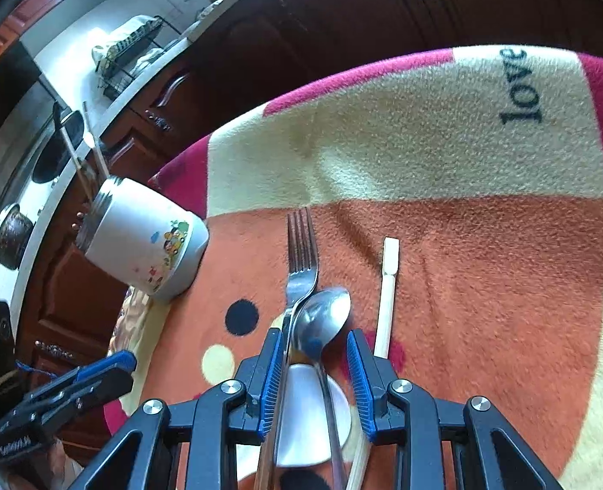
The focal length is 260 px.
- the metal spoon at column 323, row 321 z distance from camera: 5 in
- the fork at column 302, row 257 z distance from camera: 7 in
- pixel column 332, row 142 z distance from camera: 7 in
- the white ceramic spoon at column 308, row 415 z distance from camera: 4 in
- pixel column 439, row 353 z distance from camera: 4 in
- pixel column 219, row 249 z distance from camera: 10 in
